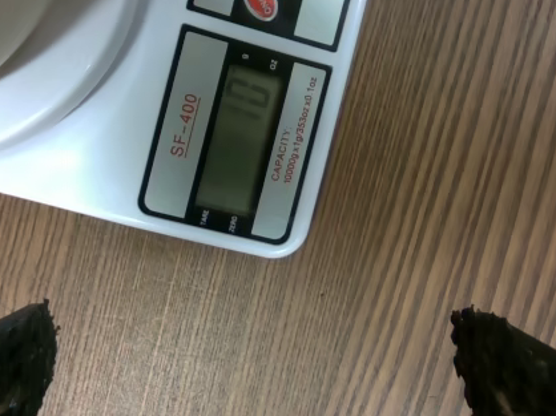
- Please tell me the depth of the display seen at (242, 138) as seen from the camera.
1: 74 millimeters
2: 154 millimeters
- 2: 154 millimeters
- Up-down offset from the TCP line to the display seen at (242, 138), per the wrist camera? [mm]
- Up 17 millimeters.
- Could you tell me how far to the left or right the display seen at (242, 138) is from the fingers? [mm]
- Left 8 millimeters.
